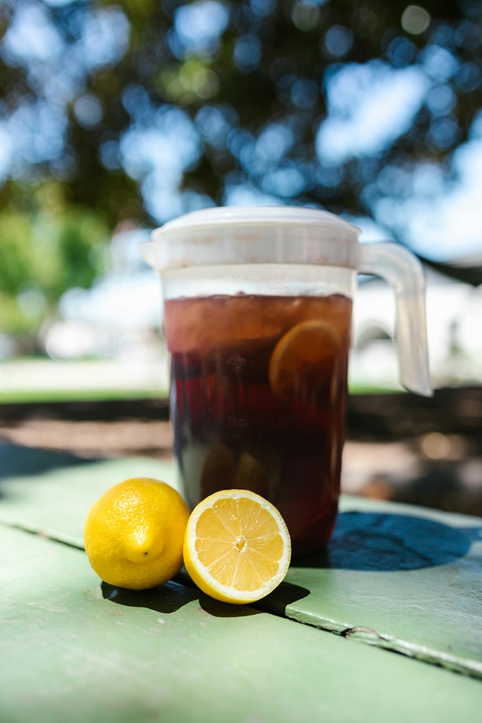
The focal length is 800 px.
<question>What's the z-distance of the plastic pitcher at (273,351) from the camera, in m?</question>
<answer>0.519 m</answer>
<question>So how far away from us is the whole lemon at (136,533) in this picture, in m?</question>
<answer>0.450 m</answer>
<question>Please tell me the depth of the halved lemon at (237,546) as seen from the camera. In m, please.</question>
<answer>0.458 m</answer>
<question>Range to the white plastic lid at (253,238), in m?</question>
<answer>0.507 m</answer>
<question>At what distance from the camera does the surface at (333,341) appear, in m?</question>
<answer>0.539 m</answer>
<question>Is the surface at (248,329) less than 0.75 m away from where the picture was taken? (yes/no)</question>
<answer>Yes</answer>
